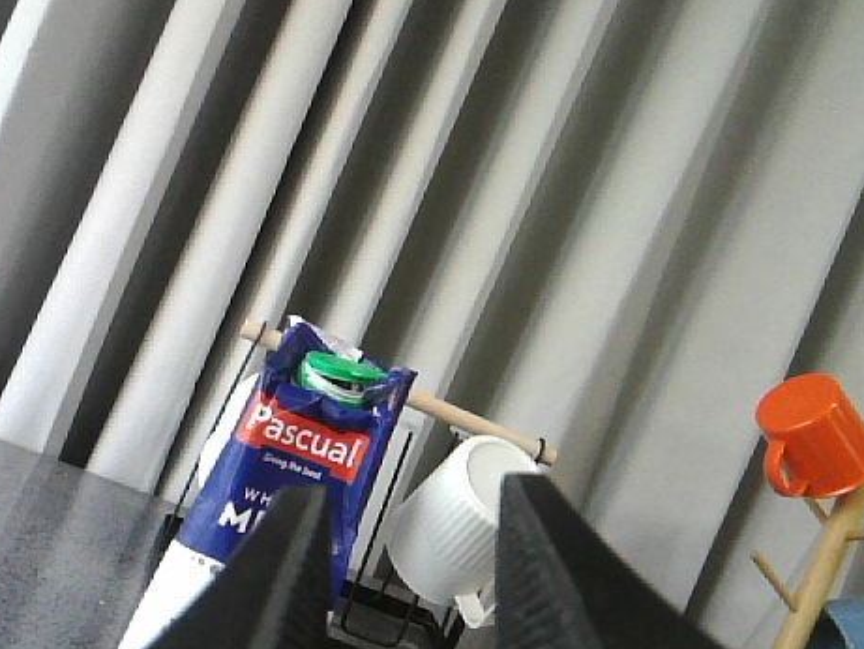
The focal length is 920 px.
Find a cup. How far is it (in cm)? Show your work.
Pixel: (443, 529)
Endpoints: (433, 600), (480, 436)
Size in pixels = √((480 - 433)² + (600 - 436)²) = 171 px
Real size ≈ 11.9 cm
Depth = focal length · real size / size in pixels = 920 · 11.9 / 171 = 64.0 cm
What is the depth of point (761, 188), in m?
0.858
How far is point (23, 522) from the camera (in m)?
0.603
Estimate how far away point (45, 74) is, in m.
0.730
